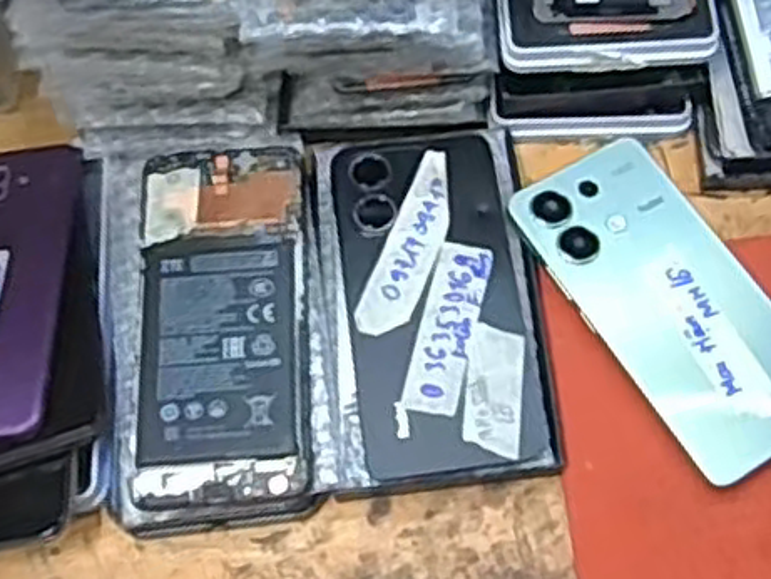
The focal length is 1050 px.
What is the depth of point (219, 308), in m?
0.447
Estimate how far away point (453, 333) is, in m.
0.451
